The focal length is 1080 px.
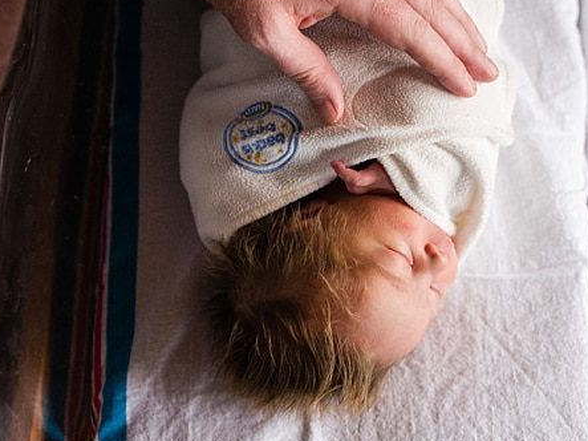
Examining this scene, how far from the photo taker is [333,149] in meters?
0.97

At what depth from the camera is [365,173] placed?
960 millimetres

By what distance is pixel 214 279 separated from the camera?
3.22ft

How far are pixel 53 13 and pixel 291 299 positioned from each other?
1.29ft

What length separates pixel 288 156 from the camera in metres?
0.96

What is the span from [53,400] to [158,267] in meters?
0.15

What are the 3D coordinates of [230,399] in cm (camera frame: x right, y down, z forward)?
(-6, 16, 96)

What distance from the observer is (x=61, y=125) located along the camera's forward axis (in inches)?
42.3

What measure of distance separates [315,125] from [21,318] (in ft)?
0.99

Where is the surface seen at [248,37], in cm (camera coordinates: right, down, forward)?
(-3, -14, 85)

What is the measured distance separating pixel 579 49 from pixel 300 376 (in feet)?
1.49

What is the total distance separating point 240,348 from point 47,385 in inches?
7.0

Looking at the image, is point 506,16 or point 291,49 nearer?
point 291,49

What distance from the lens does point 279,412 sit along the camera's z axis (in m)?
0.94

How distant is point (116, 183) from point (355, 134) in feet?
0.84

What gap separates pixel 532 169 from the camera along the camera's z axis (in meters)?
1.02

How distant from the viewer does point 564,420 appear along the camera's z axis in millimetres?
913

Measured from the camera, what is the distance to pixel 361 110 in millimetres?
966

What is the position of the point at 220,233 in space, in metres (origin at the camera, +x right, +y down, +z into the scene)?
(-0.06, 0.01, 0.98)

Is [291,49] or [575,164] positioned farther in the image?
[575,164]
